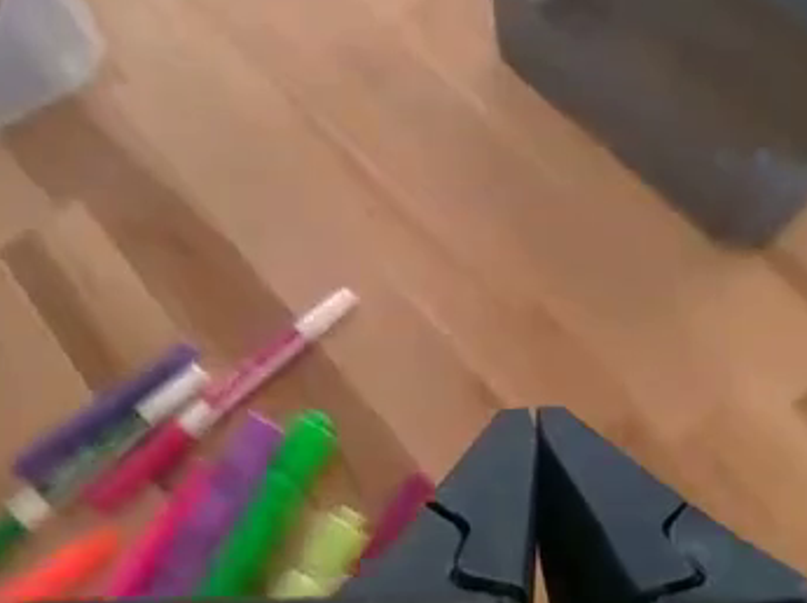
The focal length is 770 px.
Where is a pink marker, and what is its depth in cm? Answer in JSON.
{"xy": [150, 461], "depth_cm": 30.9}
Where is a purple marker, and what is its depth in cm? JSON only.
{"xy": [50, 449], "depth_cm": 31.4}
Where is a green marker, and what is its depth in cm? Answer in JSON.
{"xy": [249, 548], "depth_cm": 28.7}
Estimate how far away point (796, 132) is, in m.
0.373
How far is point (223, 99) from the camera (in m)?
0.386
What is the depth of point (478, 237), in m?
0.354
